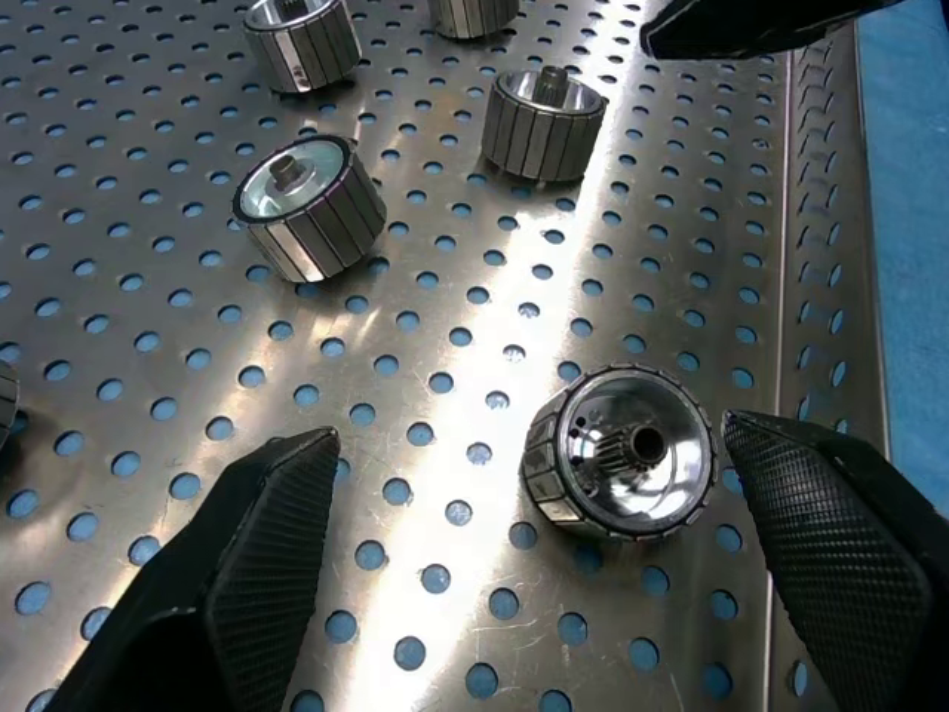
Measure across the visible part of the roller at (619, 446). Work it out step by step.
True size ≈ 3.2 cm
Edges: (609, 534), (630, 366)
Size in the image = sqrt((630 - 609)^2 + (534 - 366)^2) = 169 px
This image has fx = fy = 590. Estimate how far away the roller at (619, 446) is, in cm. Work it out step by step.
Depth = focal length * true size / size in the image = 590 * 3.2 / 169 = 11.2 cm
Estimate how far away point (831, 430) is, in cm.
8.5
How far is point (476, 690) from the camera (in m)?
0.103
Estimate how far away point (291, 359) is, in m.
0.139
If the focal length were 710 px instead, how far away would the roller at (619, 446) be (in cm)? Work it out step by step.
Depth = focal length * true size / size in the image = 710 * 3.2 / 169 = 13.4 cm
